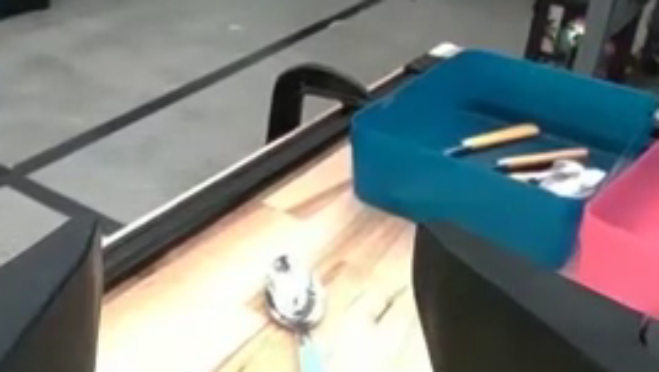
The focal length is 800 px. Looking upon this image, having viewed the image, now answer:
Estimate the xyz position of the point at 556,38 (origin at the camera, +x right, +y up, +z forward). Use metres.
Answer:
(0.713, 0.480, 2.691)

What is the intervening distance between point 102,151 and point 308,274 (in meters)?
1.975

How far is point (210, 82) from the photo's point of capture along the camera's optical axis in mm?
2930

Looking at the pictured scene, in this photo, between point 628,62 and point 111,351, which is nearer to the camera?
point 111,351

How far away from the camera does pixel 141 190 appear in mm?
2202

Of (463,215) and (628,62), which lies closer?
(463,215)

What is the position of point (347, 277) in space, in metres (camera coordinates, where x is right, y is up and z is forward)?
(0.009, -0.061, 0.564)

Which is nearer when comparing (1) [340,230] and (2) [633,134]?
(1) [340,230]

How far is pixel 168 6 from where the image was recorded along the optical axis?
3677mm

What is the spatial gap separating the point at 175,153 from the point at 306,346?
78.39 inches

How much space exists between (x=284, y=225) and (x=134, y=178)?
1.740m

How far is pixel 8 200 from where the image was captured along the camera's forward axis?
6.815ft

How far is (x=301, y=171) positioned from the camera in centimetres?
68.7

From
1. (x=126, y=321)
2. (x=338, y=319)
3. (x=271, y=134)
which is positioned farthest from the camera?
(x=271, y=134)

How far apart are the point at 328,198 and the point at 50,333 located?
0.580 m

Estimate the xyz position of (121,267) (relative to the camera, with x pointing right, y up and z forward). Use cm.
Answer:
(-13.9, -5.4, 52.1)

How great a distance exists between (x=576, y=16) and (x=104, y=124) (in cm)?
154.6

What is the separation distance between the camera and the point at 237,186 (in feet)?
2.068

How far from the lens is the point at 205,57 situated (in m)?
3.146

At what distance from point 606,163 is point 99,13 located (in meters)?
3.114

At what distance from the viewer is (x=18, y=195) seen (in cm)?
210.8

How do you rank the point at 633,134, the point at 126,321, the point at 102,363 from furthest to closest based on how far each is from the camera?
1. the point at 633,134
2. the point at 126,321
3. the point at 102,363

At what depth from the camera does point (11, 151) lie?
2308 mm
